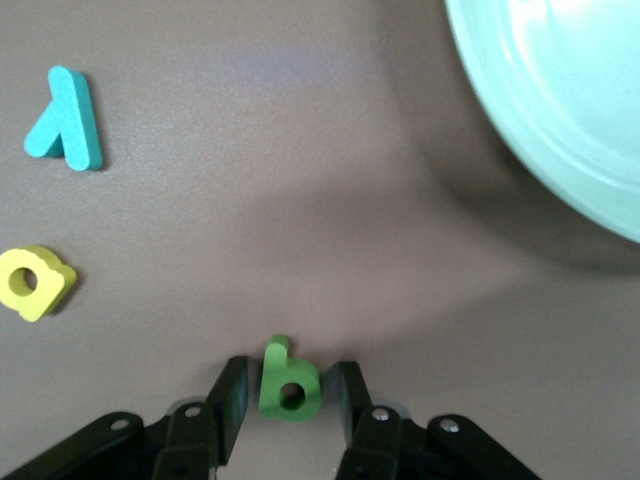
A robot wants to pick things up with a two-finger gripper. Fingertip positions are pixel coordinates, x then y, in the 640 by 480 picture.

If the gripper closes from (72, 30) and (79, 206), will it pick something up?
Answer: Yes

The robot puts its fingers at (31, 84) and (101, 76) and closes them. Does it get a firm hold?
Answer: Yes

